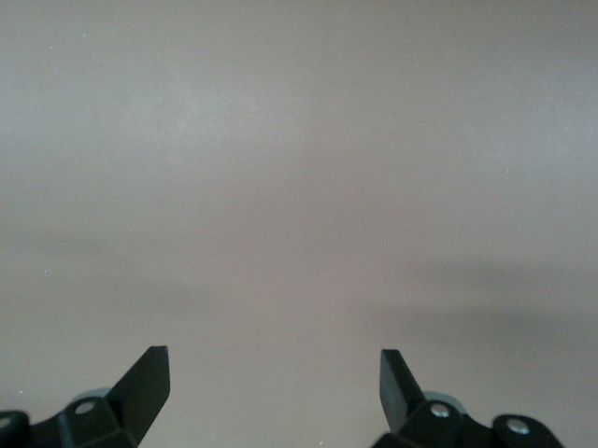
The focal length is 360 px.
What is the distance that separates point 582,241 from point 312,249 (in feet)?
1.171

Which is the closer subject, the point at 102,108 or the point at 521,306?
the point at 521,306

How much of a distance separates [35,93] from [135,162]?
18.5cm

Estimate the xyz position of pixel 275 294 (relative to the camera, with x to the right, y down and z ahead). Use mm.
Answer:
(-39, 102, 533)

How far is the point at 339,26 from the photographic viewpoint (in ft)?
1.543

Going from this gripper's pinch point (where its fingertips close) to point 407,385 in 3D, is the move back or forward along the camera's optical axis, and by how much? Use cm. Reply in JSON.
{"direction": "back", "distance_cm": 4.5}

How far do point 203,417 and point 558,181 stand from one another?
62.3 centimetres

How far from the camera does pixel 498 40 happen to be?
17.71 inches

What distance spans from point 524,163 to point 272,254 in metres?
0.359

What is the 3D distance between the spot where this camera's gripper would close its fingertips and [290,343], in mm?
394

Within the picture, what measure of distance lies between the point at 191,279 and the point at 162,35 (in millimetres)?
351

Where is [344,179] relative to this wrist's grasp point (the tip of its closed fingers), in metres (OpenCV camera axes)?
(0.070, -0.123, 0.334)

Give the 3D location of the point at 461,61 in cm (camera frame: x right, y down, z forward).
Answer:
(20.4, -21.1, 45.9)

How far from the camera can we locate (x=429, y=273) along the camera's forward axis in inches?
19.71

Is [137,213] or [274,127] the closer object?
[274,127]

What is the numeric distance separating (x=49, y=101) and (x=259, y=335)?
1.543 feet

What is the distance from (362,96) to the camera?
1.572 ft

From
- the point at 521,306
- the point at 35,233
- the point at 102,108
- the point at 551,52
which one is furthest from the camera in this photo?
the point at 35,233

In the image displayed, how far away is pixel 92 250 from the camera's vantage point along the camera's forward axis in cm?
55.8

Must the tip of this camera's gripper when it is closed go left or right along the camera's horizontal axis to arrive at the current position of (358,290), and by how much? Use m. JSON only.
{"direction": "right", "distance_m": 0.092}

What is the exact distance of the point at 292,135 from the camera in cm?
49.8

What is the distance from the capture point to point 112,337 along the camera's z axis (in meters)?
0.576

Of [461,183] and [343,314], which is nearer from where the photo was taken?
[461,183]

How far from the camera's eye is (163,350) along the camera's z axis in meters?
0.149

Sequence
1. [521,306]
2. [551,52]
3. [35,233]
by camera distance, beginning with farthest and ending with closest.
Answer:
[35,233], [521,306], [551,52]

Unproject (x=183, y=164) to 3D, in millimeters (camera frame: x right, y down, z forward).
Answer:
(-170, -88, 522)

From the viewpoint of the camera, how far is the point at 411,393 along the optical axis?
115 millimetres
